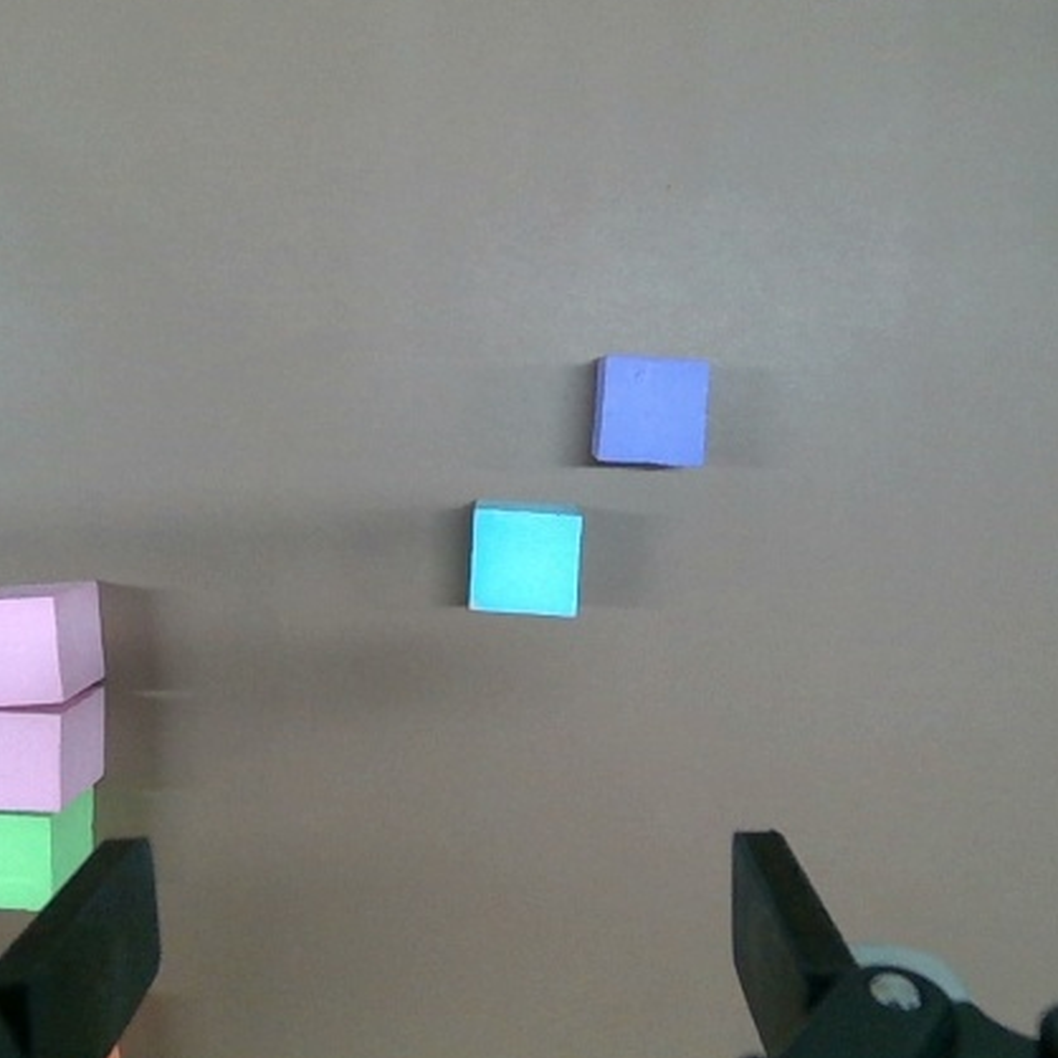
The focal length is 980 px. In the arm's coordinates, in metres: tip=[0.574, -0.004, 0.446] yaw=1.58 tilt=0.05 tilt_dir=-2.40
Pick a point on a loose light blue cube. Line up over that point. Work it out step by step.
Loose light blue cube: at (530, 563)
Where the gripper would land: (509, 544)
Offset right in the picture ~ 0.012 m
Offset up in the picture ~ -0.011 m
Picture right, in the arm's axes = (cos(yaw), sin(yaw)) = (cos(1.58), sin(1.58)) = (-0.009, 1.000)
Picture up, in the arm's axes = (-sin(yaw), cos(yaw)) = (-1.000, -0.009)
Move = offset right * picture right + offset up * picture up = 0.012 * (-0.009, 1.000) + (-0.011) * (-1.000, -0.009) = (0.011, 0.012) m
Target = tip + move = (0.574, -0.004) + (0.011, 0.012) = (0.585, 0.008) m
Length of the move = sqrt(0.011**2 + 0.012**2) = 0.016 m
Lined up before the move (within 0.02 m)? 0.016 < 0.02, so yes
